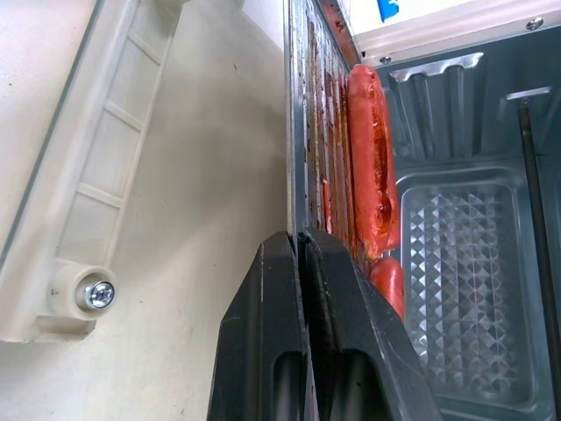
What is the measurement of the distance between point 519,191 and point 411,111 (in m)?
0.11

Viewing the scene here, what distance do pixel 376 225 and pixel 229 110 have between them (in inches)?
4.77

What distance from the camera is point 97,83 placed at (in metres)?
0.13

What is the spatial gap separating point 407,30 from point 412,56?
0.66 inches

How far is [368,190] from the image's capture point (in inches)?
6.38

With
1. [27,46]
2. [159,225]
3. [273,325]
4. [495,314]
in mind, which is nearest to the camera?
[273,325]

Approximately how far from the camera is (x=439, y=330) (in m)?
0.27

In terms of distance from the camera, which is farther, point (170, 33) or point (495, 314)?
point (495, 314)

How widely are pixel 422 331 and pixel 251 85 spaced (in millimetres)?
226

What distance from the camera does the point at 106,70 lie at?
13.0 centimetres

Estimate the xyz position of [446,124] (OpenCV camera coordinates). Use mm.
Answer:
(139, -70, 280)

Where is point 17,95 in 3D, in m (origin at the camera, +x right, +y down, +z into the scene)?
(-0.085, -0.038, 0.113)

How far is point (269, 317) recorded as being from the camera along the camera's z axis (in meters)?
0.06

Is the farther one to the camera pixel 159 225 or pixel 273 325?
pixel 159 225

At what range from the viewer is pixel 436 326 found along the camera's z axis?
26.7 cm

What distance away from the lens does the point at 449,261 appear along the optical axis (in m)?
0.28

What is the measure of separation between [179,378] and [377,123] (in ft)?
0.52

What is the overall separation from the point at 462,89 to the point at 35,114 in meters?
0.26

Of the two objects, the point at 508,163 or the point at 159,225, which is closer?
the point at 159,225

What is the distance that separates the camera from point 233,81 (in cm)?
22.9

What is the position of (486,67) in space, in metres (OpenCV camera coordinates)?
(0.139, -0.094, 0.226)

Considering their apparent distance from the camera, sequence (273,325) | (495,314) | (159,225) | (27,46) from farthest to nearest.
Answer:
(495,314) > (159,225) > (27,46) > (273,325)

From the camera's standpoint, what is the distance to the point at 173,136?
175 millimetres
